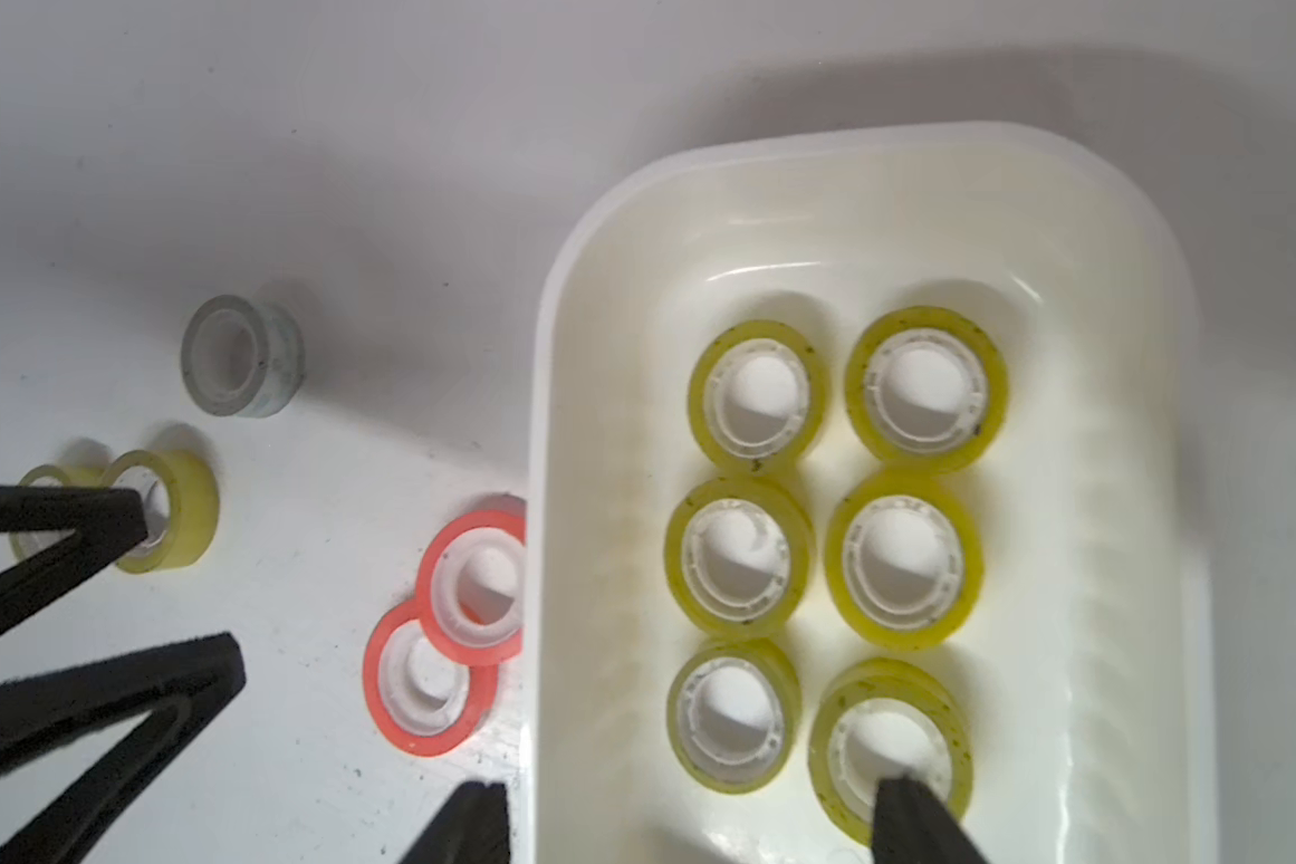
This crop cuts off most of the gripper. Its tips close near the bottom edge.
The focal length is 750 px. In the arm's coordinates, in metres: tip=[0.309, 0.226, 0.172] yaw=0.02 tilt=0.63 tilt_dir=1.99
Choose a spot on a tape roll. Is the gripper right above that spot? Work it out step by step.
Tape roll: at (884, 687)
Spot straight below the gripper: (812, 610)
Gap right in the picture ≈ 0.024 m
Gap up in the picture ≈ -0.017 m
Picture right, in the arm's axes = (cos(yaw), sin(yaw)) = (cos(0.02), sin(0.02)) = (1.000, 0.020)
Picture up, in the arm's axes = (-sin(yaw), cos(yaw)) = (-0.020, 1.000)
Move = gap right × picture right + gap up × picture up = 0.024 × (1.000, 0.020) + (-0.017) × (-0.020, 1.000) = (0.024, -0.017) m
Target = tip + move = (0.309, 0.226) + (0.024, -0.017) = (0.333, 0.209) m
Length of the move = √(0.024² + (-0.017)²) = 0.029 m
Lined up (within 0.02 m)? 0.029 ≥ 0.02, so no
